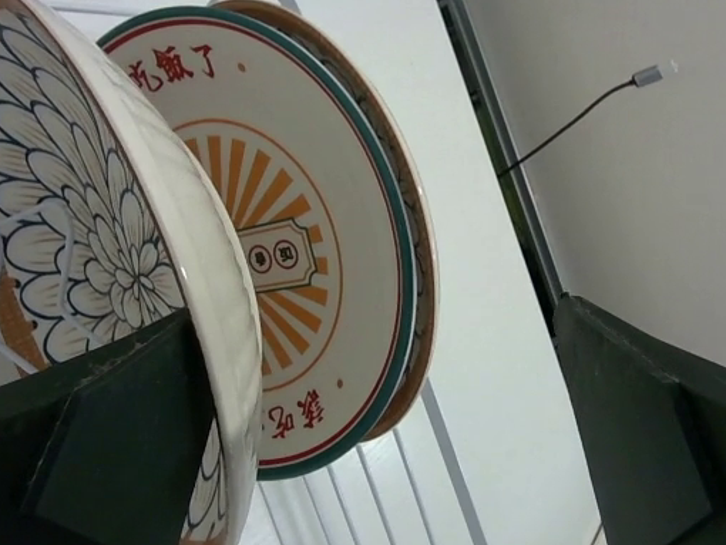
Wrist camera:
[request] Give the lateral move that would center the gripper on the petal-patterned plate at column 305, row 33.
[reply] Left 3.2 cm
[request] Along the line the hand is pointing, how far ahead of the fingertips does the petal-patterned plate at column 305, row 33 lie?
[reply] Approximately 10.0 cm
